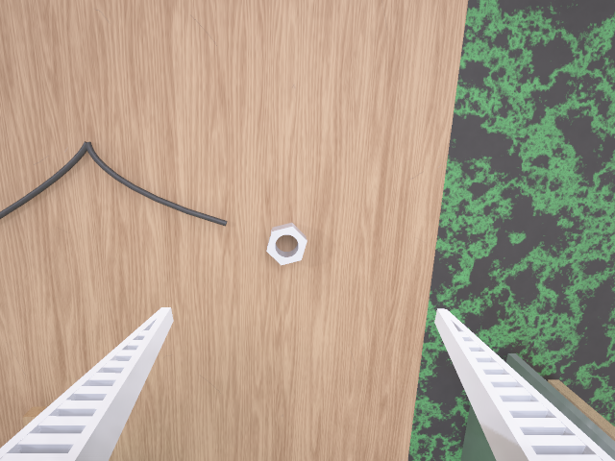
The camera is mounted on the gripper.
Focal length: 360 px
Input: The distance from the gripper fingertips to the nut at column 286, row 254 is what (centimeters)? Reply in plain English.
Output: The nut at column 286, row 254 is 25.6 centimeters away.
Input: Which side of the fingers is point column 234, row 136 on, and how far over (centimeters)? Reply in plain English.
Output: Estimate: 7.3 centimeters to the left.
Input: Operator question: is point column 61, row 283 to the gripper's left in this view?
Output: Yep.
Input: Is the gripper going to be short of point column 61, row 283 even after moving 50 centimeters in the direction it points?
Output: Nope.
